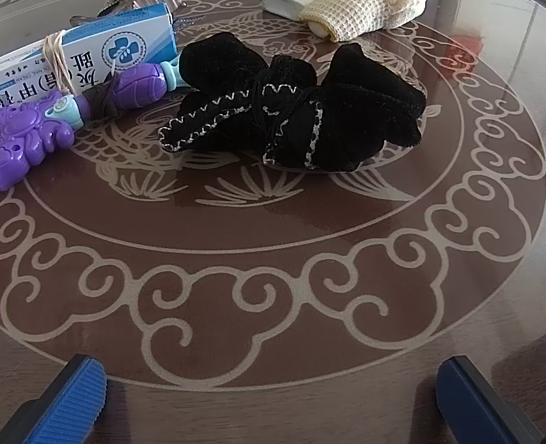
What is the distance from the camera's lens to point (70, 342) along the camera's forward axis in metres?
0.118

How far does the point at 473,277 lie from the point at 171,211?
0.400 feet

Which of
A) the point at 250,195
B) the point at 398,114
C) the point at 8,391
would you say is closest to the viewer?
the point at 8,391

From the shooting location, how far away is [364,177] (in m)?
0.168

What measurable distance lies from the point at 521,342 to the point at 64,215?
0.191 metres

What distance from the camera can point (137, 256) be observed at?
0.464ft

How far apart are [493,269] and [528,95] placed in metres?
0.174

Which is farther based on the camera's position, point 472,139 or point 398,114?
point 472,139

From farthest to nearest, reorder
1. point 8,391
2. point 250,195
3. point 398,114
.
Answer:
point 250,195 > point 398,114 > point 8,391

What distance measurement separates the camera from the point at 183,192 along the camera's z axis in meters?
0.162

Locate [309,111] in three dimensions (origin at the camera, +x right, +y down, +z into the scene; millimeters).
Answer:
(14, -42, 143)

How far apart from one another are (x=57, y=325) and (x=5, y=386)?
1.22 inches

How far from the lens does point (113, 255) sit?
141 millimetres

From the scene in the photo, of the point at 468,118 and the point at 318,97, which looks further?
the point at 468,118

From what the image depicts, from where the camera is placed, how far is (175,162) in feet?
0.568

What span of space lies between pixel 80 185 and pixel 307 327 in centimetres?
12.0

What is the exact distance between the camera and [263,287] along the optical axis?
0.134 m

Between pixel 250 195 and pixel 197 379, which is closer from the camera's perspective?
pixel 197 379

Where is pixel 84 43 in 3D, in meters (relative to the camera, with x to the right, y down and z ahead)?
(-0.099, -0.096, 0.177)

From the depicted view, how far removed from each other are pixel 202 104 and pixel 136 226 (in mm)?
56

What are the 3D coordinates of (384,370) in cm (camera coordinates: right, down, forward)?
(3.6, 4.6, 11.5)

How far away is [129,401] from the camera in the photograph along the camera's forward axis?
10.7cm

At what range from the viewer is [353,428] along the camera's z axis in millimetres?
103
